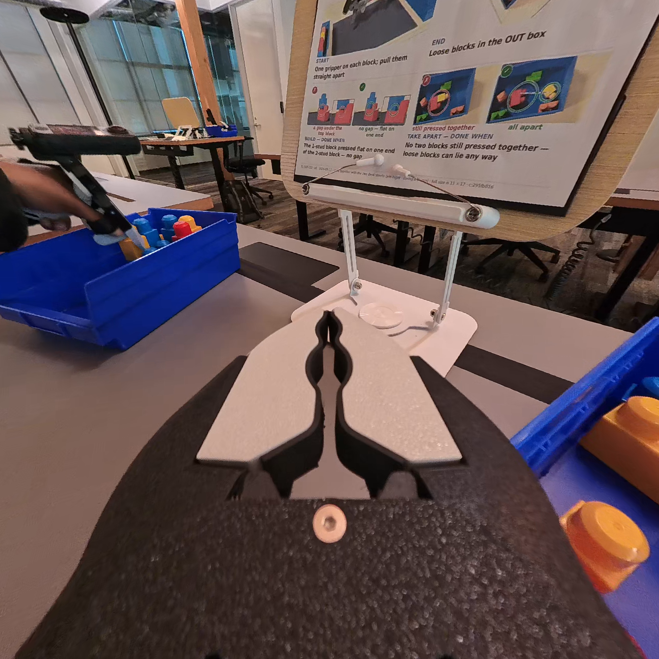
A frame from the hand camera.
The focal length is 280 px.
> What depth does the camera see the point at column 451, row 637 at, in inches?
1.5 in.
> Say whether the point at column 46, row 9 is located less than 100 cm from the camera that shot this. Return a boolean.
False
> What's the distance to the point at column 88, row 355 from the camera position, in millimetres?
357 mm.
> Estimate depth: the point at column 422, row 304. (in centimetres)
41.7 cm.
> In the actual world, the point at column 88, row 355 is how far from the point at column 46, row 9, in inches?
184.3 in.
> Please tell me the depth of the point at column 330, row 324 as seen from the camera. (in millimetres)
119 mm.
